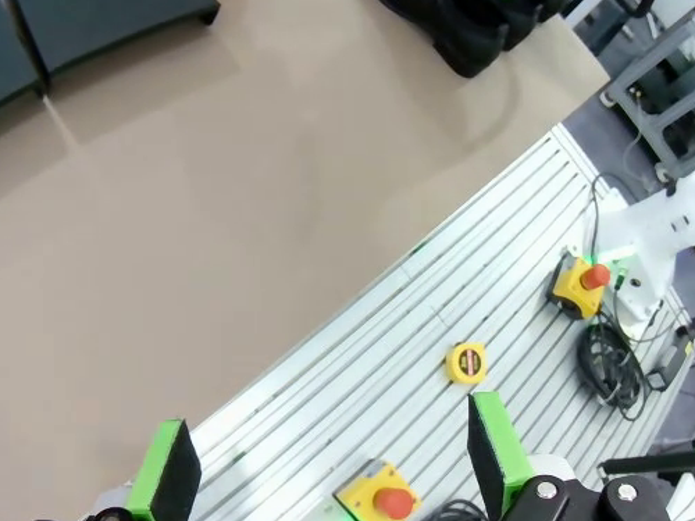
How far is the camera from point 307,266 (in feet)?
1.760

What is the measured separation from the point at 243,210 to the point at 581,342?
2.012ft

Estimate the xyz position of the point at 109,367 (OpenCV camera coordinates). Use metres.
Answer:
(-0.224, 0.100, 0.433)

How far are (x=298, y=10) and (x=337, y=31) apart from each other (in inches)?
2.44

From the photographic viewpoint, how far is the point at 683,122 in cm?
234.9

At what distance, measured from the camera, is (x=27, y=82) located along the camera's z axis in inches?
16.32

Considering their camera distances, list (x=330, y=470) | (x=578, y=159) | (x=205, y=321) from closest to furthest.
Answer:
(x=205, y=321)
(x=330, y=470)
(x=578, y=159)

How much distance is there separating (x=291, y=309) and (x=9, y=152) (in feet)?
1.162

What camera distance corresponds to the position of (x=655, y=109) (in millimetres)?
2347

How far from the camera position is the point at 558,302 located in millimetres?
820

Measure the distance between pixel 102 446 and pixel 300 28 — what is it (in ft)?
1.839

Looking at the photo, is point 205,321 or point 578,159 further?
point 578,159

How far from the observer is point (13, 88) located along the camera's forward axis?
1.335 ft

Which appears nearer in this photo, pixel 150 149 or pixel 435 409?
pixel 150 149

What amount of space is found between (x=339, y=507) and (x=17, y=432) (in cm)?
40.1

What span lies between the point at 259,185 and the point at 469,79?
380 millimetres

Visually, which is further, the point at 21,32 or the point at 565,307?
the point at 565,307

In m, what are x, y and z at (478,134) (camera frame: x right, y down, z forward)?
(0.187, -0.180, 0.688)

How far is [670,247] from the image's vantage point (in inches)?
30.09

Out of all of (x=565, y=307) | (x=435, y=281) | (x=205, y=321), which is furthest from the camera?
(x=565, y=307)

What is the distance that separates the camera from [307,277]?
20.96 inches

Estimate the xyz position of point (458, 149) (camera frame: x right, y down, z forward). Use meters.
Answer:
(0.150, -0.150, 0.662)

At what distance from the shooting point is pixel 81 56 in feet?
1.461
